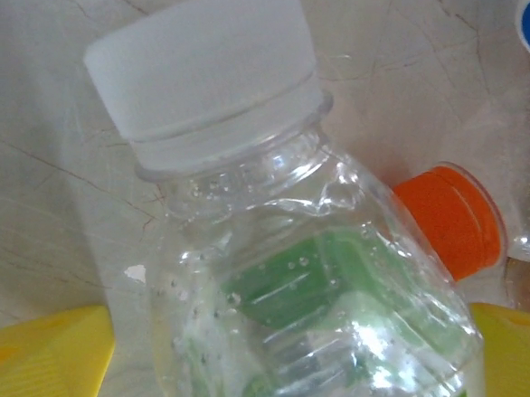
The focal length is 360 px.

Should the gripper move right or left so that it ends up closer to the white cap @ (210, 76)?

left

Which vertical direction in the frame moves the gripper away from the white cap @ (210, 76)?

down

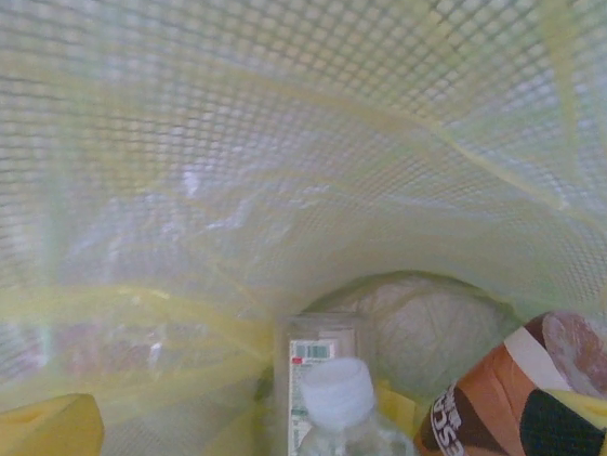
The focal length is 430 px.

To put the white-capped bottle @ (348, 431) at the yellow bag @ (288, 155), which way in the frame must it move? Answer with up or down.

up

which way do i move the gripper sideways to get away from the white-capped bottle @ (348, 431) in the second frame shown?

left

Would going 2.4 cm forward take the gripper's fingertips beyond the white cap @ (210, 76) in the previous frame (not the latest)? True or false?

true

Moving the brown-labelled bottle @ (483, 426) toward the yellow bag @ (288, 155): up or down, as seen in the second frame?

up

